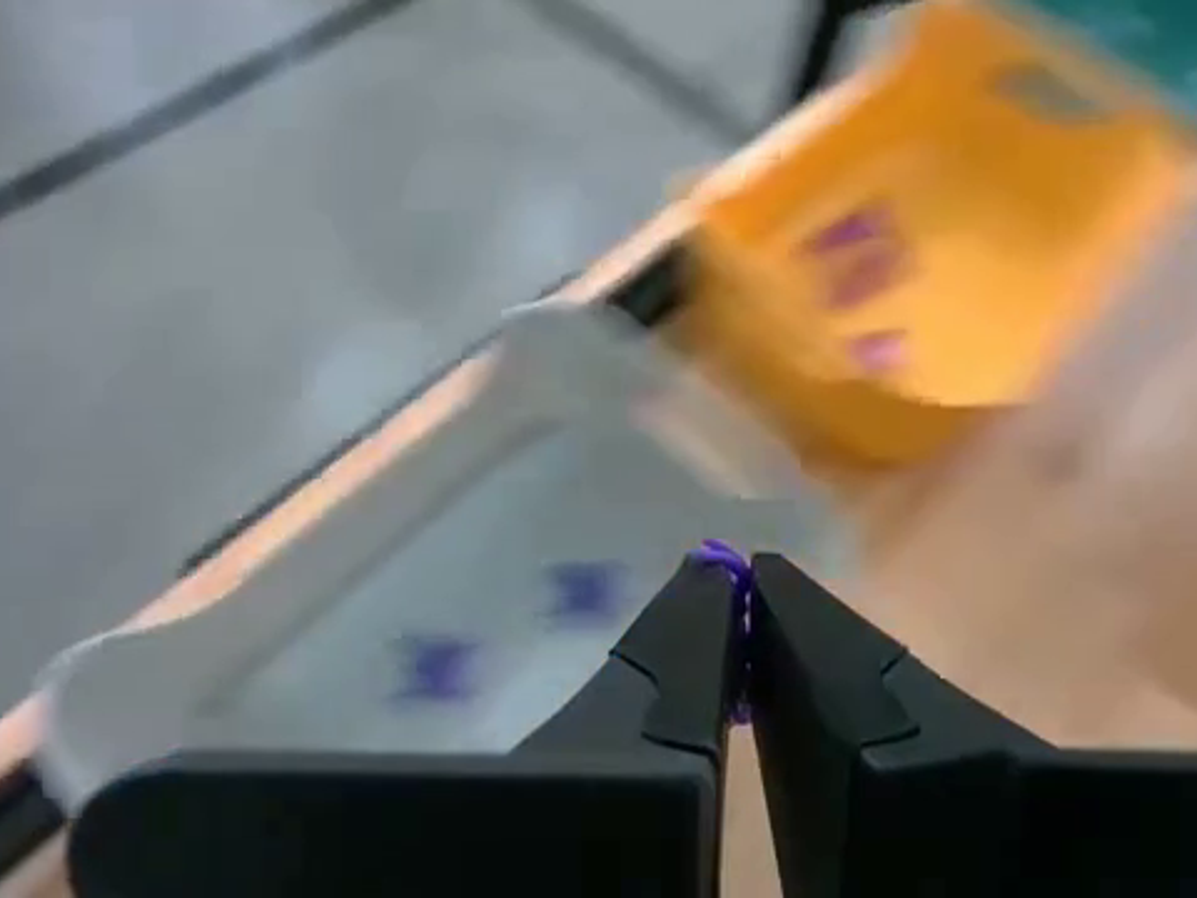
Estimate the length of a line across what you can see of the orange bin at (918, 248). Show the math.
True size ≈ 21.4 cm
Opposite edges: (755, 399), (1094, 60)
Apparent size = √((1094 − 755)² + (399 − 60)²) = 479 px
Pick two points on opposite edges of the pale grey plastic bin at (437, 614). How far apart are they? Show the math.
True size ≈ 20.9 cm
Opposite edges: (43, 776), (740, 409)
Apparent size = √((740 − 43)² + (776 − 409)²) = 788 px
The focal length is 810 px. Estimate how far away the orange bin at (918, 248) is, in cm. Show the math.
Depth = focal length × true size ÷ apparent size = 810 × 21.4 ÷ 479 = 36.2 cm
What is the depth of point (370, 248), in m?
1.399
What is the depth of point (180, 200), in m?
1.411
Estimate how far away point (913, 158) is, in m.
0.421
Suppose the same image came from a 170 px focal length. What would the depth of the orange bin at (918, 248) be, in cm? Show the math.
Depth = focal length × true size ÷ apparent size = 170 × 21.4 ÷ 479 = 7.6 cm
